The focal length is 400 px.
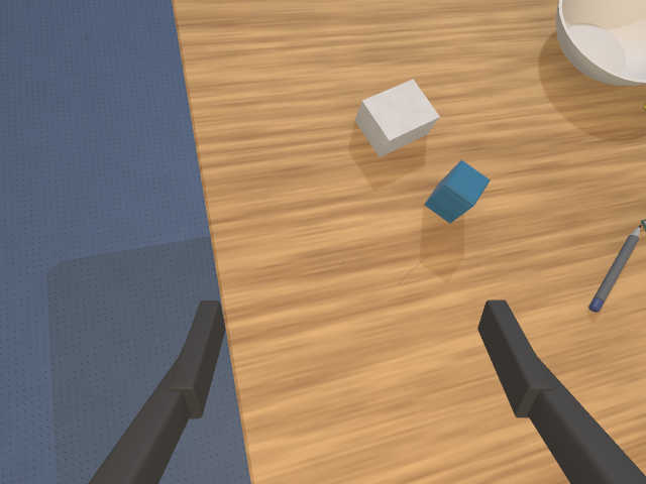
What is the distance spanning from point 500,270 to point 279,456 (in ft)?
0.659

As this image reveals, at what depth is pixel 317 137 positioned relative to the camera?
307 mm

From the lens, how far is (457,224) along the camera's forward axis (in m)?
0.304

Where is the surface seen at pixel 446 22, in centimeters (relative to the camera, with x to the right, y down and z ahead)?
(11.3, -20.1, 36.4)

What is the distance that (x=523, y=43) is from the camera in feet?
1.216

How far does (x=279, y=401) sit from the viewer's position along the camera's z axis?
0.247 meters

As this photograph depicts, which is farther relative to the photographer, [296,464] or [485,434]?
[485,434]

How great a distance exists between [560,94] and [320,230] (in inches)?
10.29

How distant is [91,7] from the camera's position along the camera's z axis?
1040mm

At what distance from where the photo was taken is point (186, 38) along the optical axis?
31.6cm

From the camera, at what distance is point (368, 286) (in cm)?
27.8

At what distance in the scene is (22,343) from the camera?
0.787 m

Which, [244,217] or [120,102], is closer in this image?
[244,217]

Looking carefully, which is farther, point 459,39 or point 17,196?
point 17,196

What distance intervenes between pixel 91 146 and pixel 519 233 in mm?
955

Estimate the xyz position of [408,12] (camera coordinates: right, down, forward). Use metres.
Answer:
(0.077, -0.209, 0.360)

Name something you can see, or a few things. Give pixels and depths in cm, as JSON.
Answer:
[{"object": "bowl", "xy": [605, 38], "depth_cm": 38.4}, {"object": "block", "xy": [396, 117], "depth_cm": 29.4}, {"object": "pen", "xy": [615, 271], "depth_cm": 30.4}]

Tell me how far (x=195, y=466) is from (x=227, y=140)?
0.720 m
